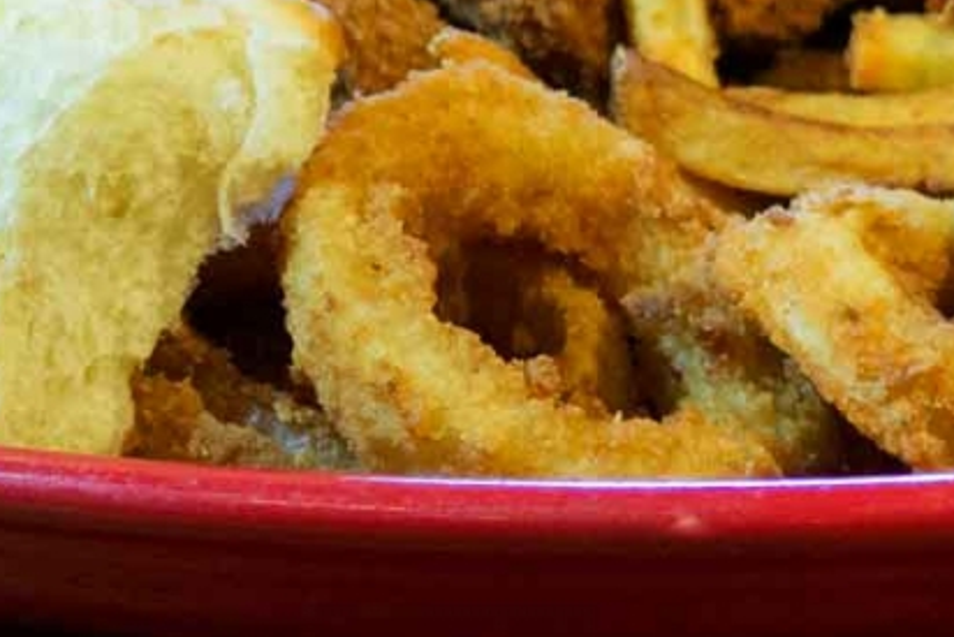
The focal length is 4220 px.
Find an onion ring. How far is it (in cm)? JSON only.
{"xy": [566, 209], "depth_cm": 46.8}
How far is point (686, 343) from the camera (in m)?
0.454
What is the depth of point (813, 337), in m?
0.436
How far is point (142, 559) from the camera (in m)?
0.417
